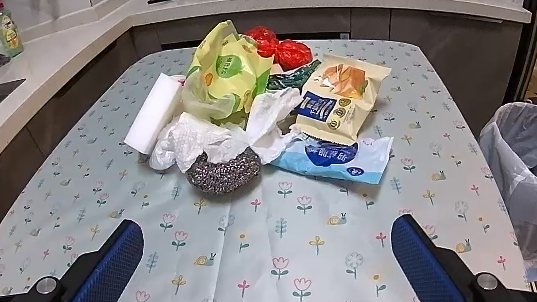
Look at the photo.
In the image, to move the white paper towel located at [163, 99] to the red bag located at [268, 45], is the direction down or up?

up

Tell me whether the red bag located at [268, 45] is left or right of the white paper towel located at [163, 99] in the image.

right

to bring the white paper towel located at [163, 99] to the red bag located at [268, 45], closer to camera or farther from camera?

farther

